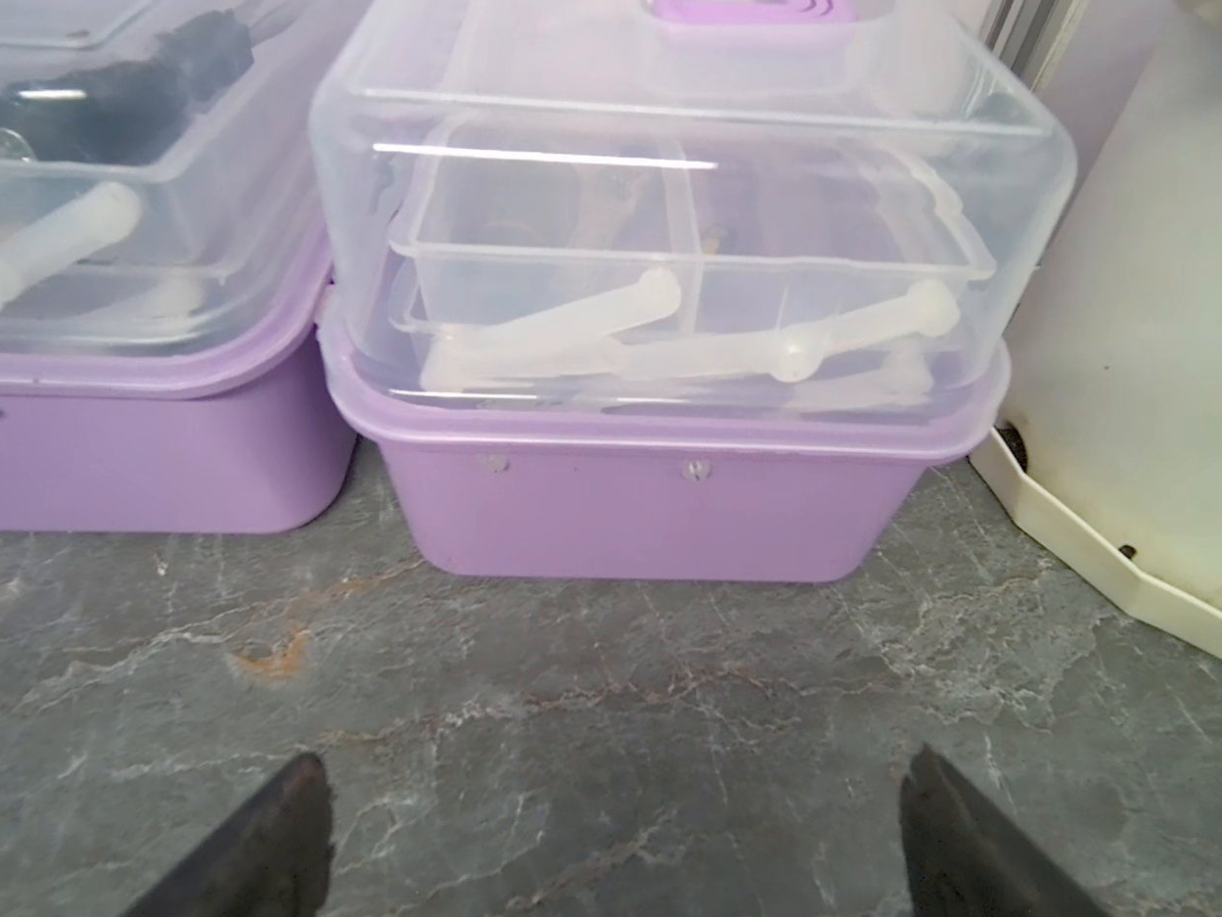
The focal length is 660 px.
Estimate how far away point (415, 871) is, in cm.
15.1
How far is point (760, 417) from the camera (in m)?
0.152
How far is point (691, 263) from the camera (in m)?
0.136
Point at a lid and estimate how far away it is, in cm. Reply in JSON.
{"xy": [687, 173], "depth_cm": 13.0}
